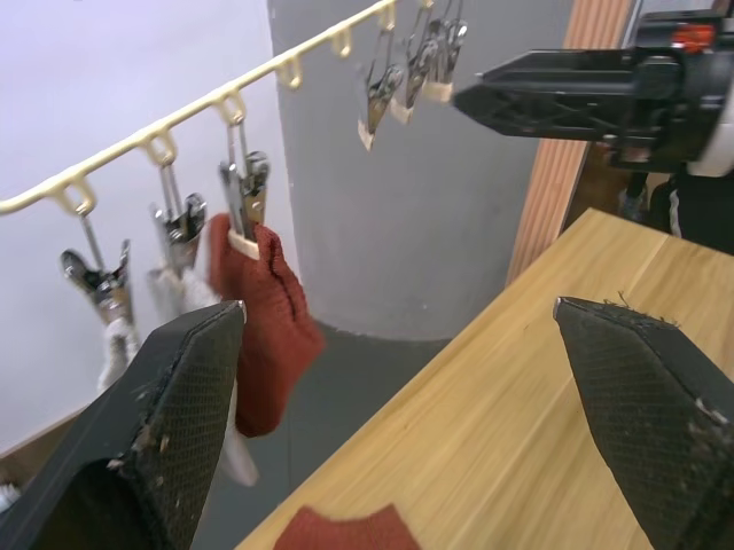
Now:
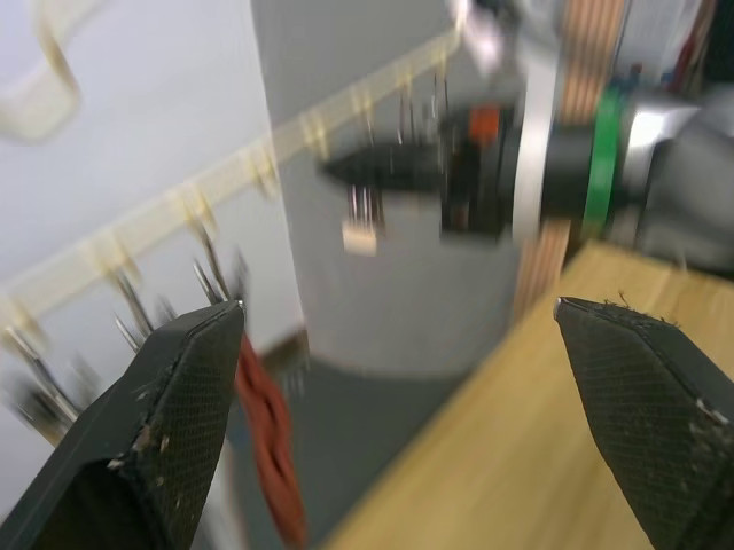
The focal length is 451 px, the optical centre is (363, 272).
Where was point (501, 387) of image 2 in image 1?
[497, 334]
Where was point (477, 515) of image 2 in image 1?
[469, 443]
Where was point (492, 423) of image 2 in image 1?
[487, 364]
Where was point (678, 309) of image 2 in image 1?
[670, 272]
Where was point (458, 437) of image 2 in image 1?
[454, 375]
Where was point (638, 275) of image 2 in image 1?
[634, 240]
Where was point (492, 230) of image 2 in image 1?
moved
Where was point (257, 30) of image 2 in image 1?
out of view
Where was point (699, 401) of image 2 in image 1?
on the gripper
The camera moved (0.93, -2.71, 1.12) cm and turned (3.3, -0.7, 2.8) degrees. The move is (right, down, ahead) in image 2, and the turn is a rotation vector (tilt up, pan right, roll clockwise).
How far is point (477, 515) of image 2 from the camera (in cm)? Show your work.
Match in image 1: (469, 443)
Lens distortion: small
Corrected for the turn = (469, 443) rotated by (-3.3, 0.7, -2.8) degrees = (487, 468)
Shift in y = 468 − 515 = -47 px
Pixels from centre = 468 − 272 = 196 px
Depth = (focal length × move down − pixels from centre × move ahead) / shift = (451 × (-2.71) − 196 × 1.12) / (-47) = (-1222.21 − 219.52) / (-47) = -1441.73 / (-47) = 30.7 cm
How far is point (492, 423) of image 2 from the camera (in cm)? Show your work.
Match in image 1: (487, 364)
Lens distortion: small
Corrected for the turn = (487, 364) rotated by (-3.3, 0.7, -2.8) degrees = (500, 385)
Shift in y = 385 − 423 = -38 px
Pixels from centre = 385 − 272 = 113 px
Depth = (focal length × move down − pixels from centre × move ahead) / shift = (451 × (-2.71) − 113 × 1.12) / (-38) = (-1222.21 − 126.56) / (-38) = -1348.77 / (-38) = 35.5 cm
